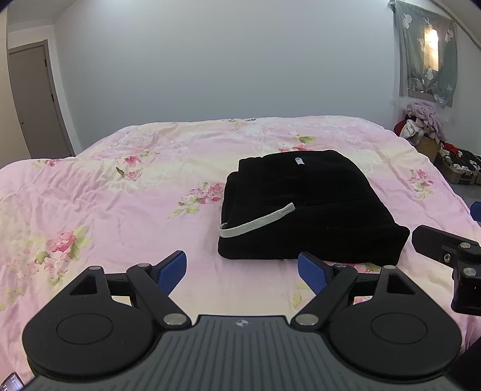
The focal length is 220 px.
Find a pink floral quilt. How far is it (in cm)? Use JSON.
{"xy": [99, 207], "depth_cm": 52.0}
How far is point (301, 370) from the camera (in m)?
0.041
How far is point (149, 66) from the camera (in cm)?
176.6
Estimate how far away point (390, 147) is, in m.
0.606
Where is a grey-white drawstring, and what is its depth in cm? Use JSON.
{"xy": [255, 224], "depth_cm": 35.4}
